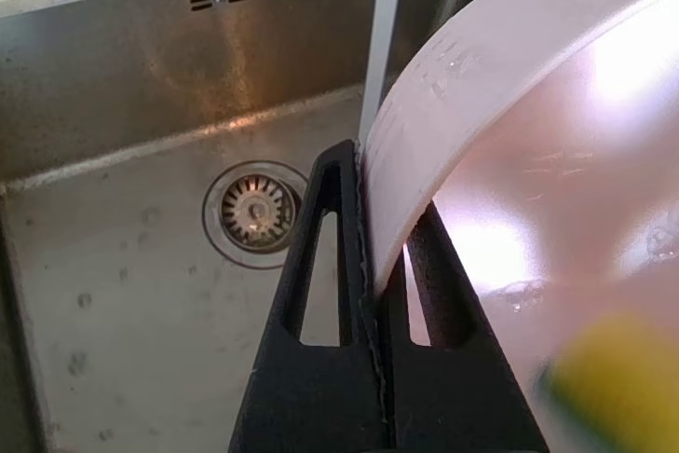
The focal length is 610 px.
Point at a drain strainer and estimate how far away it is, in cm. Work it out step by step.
Location: (254, 195)
Edge pixels: (235, 262), (264, 161)
Apparent size = √((264 - 235)² + (262 - 161)²) = 105 px
True size ≈ 10.3 cm
Depth = focal length × true size / apparent size = 610 × 10.3 / 105 = 59.8 cm
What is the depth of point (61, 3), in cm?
42.6
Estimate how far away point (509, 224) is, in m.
0.168
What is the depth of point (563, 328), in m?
0.168
